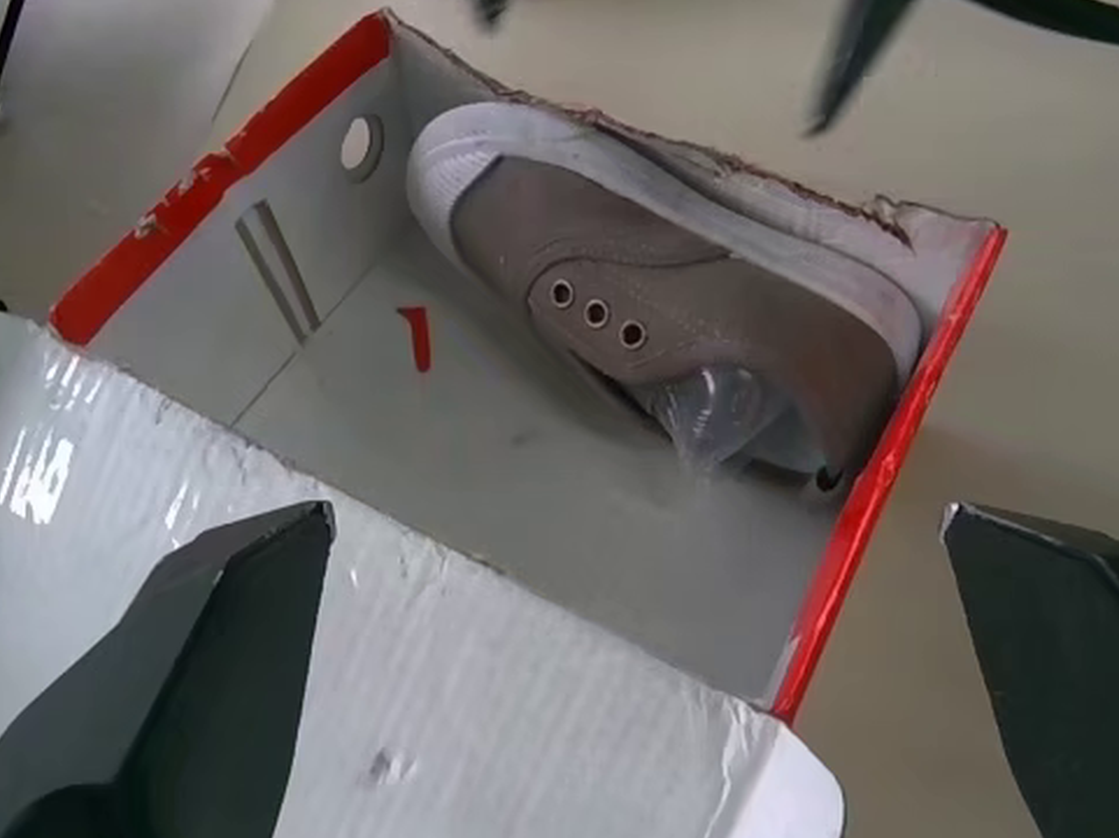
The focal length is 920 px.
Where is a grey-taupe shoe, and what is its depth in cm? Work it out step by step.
Pixel: (701, 310)
Edges: (603, 375), (697, 191)
Size in pixels = sqrt((697 - 603)^2 + (375 - 191)^2) = 207 px
Physical size ≈ 5.9 cm
Depth = focal length * physical size / size in pixels = 920 * 5.9 / 207 = 26.2 cm
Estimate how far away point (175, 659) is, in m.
0.07
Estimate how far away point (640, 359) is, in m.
0.25
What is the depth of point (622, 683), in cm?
16.9
